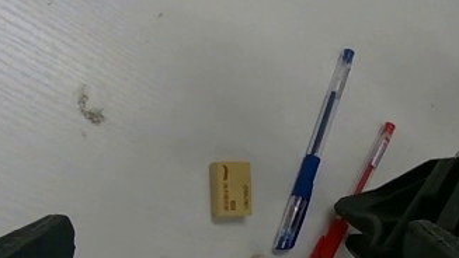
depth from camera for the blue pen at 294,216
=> 34.2 centimeters
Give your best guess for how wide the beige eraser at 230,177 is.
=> 2.3 centimeters
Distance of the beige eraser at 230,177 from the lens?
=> 31.8 centimeters
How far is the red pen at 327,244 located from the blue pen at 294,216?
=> 3.2 centimeters
